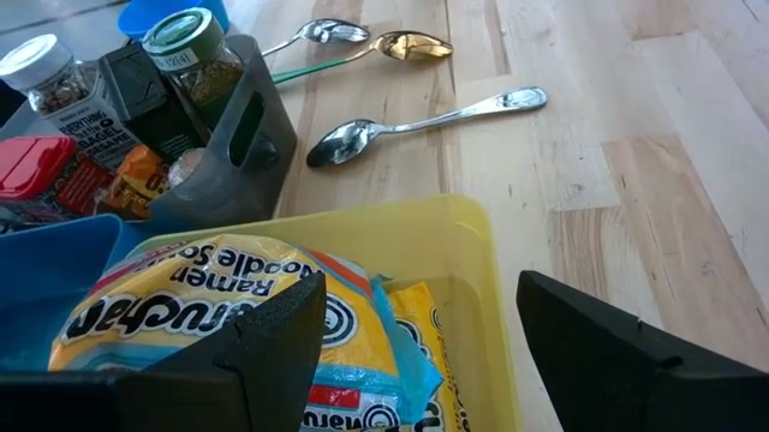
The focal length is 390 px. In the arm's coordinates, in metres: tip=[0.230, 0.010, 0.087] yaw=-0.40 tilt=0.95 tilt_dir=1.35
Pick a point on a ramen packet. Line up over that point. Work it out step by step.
Ramen packet: at (194, 305)
Where the gripper would land: (459, 369)
Offset right in the image: about -0.080 m
Offset up in the image: about 0.003 m
Image right, in the arm's axes = (cos(yaw), sin(yaw)) = (cos(-0.40), sin(-0.40)) = (0.921, -0.389)
Image up, in the arm's axes = (-sin(yaw), cos(yaw)) = (0.389, 0.921)
Move = offset right * image right + offset up * image up = -0.080 * (0.921, -0.389) + 0.003 * (0.389, 0.921) = (-0.073, 0.034) m
Goal = tip + move = (0.230, 0.010) + (-0.073, 0.034) = (0.157, 0.044) m
Distance to move = sqrt((-0.073)^2 + 0.034^2) = 0.081 m
Lined up before moving (within 0.02 m)? 0.081 >= 0.02, so no
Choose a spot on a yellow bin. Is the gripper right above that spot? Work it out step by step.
Yellow bin: at (463, 259)
Where the gripper would land: (459, 369)
Offset right in the image: about 0.008 m
Offset up in the image: about 0.051 m
Image right, in the arm's axes = (cos(yaw), sin(yaw)) = (cos(-0.40), sin(-0.40)) = (0.921, -0.389)
Image up, in the arm's axes = (-sin(yaw), cos(yaw)) = (0.389, 0.921)
Move = offset right * image right + offset up * image up = 0.008 * (0.921, -0.389) + 0.051 * (0.389, 0.921) = (0.027, 0.044) m
Goal = tip + move = (0.230, 0.010) + (0.027, 0.044) = (0.257, 0.054) m
Distance to move = sqrt(0.027^2 + 0.044^2) = 0.052 m
Lined up (within 0.02 m)? 0.052 >= 0.02, so no
